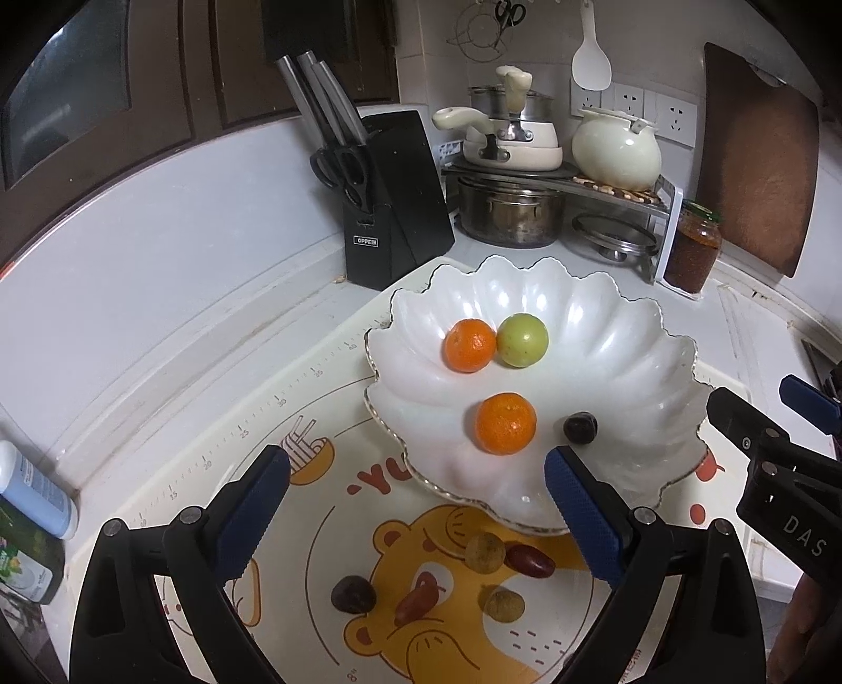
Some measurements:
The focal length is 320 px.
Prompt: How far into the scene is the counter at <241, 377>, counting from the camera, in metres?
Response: approx. 0.327 metres

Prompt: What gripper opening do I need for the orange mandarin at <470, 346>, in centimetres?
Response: approx. 4.7 centimetres

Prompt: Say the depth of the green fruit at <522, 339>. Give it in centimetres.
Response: approx. 26.9 centimetres

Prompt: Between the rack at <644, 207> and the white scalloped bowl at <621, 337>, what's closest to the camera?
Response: the white scalloped bowl

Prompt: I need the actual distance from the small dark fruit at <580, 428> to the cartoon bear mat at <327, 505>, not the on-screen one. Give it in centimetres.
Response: approx. 20.0 centimetres

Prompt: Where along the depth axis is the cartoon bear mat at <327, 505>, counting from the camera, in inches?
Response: approx. 8.6 inches

